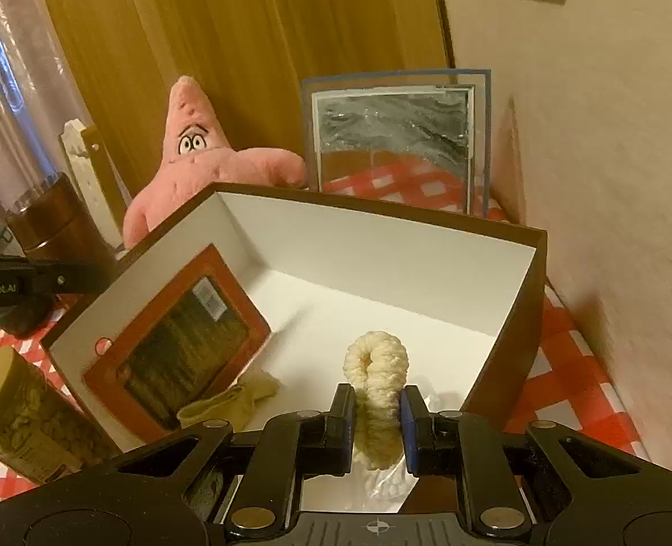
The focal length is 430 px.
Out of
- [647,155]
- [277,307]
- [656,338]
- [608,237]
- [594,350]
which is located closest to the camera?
[647,155]

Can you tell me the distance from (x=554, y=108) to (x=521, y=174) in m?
0.120

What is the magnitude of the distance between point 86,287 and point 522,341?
10.09 inches

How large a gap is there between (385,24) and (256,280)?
35.9 cm

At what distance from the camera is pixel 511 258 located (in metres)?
0.260

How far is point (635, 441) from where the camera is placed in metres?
0.221

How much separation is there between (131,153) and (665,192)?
629 millimetres

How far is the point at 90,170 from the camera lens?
0.939 m

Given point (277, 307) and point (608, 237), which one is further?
point (277, 307)

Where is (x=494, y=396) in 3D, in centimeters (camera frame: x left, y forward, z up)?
(-8.3, 20.7, -6.6)

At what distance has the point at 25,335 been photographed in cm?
55.6

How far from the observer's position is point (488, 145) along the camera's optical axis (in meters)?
0.359

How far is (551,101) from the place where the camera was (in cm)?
27.6

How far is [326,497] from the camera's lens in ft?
0.872

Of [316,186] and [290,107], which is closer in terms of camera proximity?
[316,186]

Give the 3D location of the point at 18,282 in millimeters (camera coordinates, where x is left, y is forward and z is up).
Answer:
(158, 168, -2)

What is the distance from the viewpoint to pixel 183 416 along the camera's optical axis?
1.035 ft

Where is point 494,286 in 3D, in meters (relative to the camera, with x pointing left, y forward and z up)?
(-0.112, 0.287, -0.009)

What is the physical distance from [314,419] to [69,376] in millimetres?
346

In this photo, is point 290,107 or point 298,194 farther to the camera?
point 290,107

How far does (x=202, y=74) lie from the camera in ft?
1.645

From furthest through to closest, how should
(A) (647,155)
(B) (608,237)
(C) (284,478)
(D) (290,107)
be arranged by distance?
(D) (290,107) > (B) (608,237) > (A) (647,155) > (C) (284,478)

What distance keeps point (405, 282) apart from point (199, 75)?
15.46 inches
